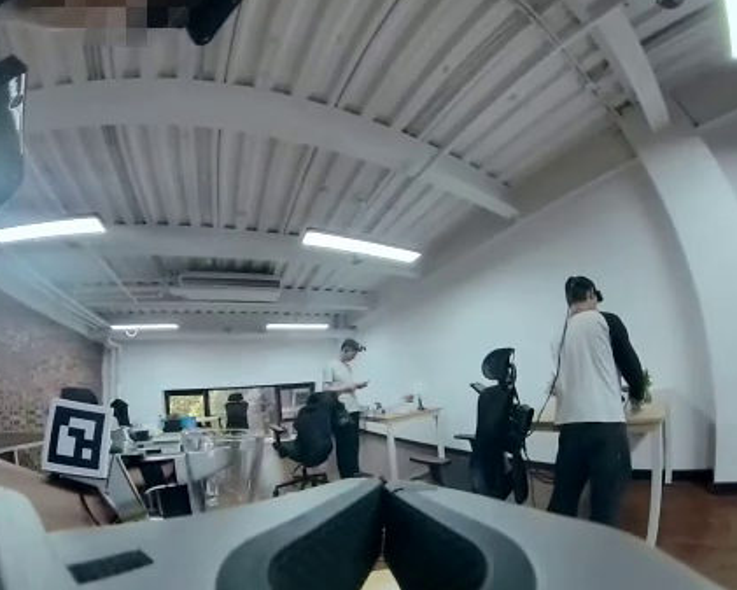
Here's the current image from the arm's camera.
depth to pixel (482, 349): 116.1 in
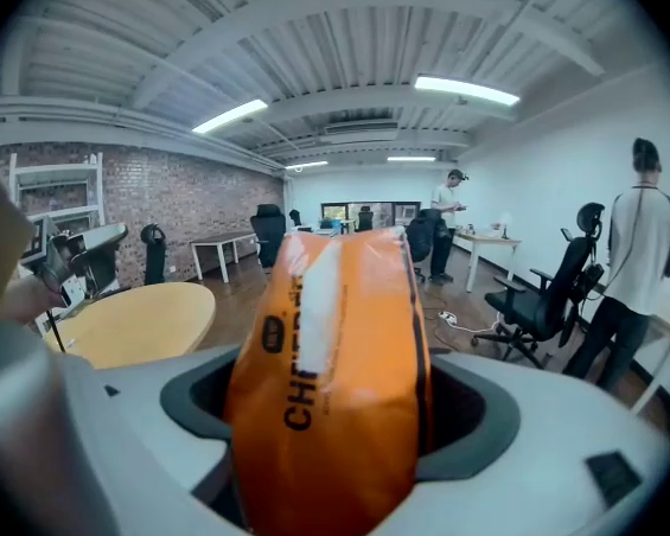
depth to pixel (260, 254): 83.8 in
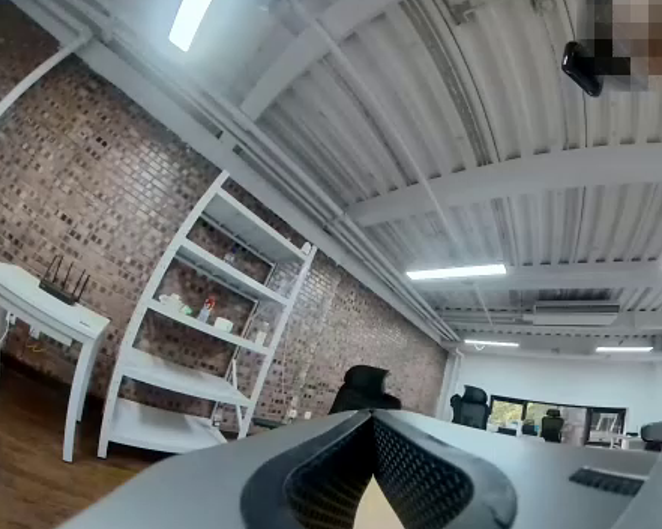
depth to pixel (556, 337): 131.1 in
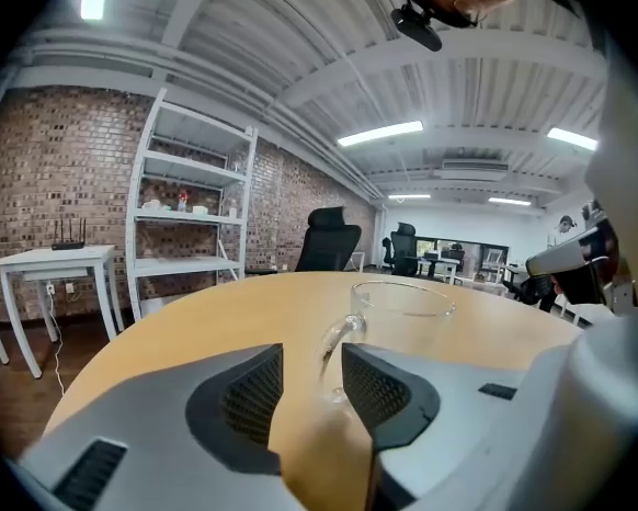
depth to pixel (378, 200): 210.8 in
